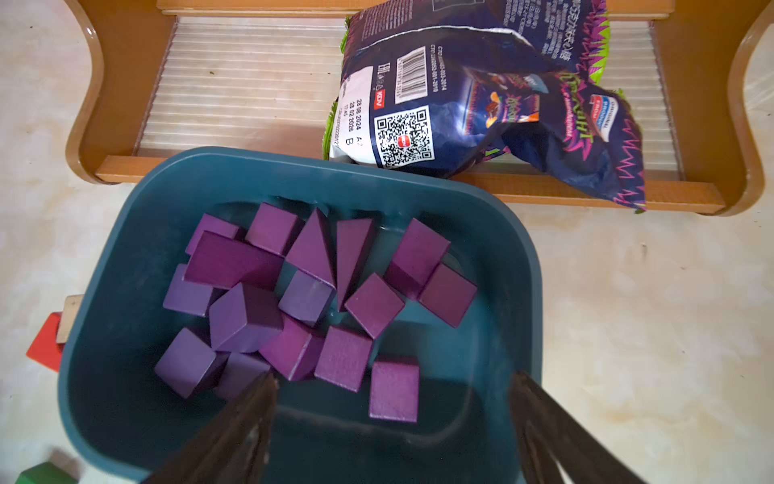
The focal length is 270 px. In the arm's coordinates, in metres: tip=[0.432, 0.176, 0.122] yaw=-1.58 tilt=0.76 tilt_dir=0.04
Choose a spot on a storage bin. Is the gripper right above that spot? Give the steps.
Storage bin: pixel (117, 260)
Where the gripper would land: (395, 358)
Error right in the image ≈ -0.166 m
Error up in the image ≈ 0.051 m
Image right, in the arm's axes = (cos(yaw), sin(yaw)) = (cos(-1.58), sin(-1.58)) = (-0.009, -1.000)
Image up, in the arm's axes = (-sin(yaw), cos(yaw)) = (1.000, -0.009)
Move = error right × image right + error up × image up = -0.166 × (-0.009, -1.000) + 0.051 × (1.000, -0.009) = (0.052, 0.166) m
Goal = tip + move = (0.432, 0.176) + (0.052, 0.166) = (0.484, 0.342) m
Distance to move = √(0.052² + 0.166²) = 0.174 m
Lined up (within 0.02 m)? 0.174 ≥ 0.02, so no
